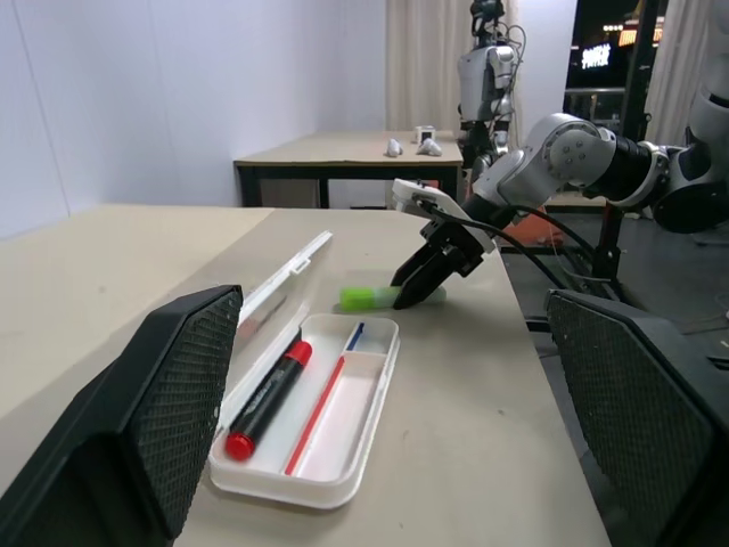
Find the true width of the marker located at (248, 426). Give it in m. Leave out the unit.
0.019

What is the distance between the case located at (308, 462) and the marker located at (248, 426), measured point to point, in m? Leave out the unit.
0.042

Depth of the case located at (308, 462) from the viewer, in m? Leave out the unit.
0.252

depth of the marker located at (248, 426)
Give it in m. Leave out the unit.
0.265

